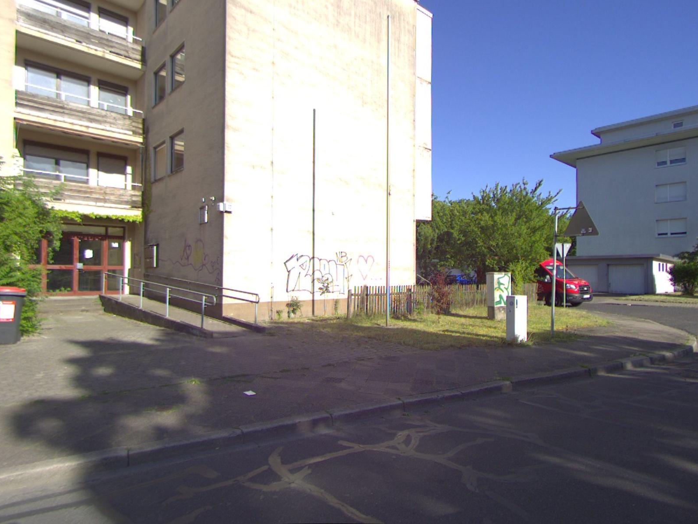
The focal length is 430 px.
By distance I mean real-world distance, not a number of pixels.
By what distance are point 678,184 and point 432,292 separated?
34190 mm

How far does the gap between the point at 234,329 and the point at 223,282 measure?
6.39ft

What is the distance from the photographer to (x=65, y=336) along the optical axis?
8838 millimetres

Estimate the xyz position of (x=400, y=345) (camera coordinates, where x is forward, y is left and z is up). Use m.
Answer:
(8.41, -1.00, -1.57)

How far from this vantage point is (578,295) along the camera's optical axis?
20.7 meters

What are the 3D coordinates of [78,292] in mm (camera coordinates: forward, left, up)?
(16199, 10418, -1137)

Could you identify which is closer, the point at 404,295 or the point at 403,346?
the point at 403,346

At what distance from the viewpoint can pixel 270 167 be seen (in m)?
12.8

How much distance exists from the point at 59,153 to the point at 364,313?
42.9 feet

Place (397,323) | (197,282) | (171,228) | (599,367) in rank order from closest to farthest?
(599,367) < (397,323) < (197,282) < (171,228)

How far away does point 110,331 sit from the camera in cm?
978

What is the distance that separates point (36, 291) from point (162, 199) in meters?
6.40

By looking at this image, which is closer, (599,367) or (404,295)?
(599,367)

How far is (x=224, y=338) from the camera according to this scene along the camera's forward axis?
910 centimetres

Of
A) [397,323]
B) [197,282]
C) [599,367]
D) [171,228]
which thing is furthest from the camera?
[171,228]

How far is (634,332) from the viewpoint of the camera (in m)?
10.8

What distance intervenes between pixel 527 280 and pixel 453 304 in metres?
5.87

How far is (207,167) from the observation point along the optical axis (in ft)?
40.3

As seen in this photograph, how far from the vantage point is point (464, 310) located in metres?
14.6

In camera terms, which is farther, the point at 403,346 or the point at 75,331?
the point at 75,331

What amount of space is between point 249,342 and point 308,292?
5137 mm

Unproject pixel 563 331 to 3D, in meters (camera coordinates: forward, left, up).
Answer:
(10.40, -5.11, -1.60)

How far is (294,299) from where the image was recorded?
13.0 meters
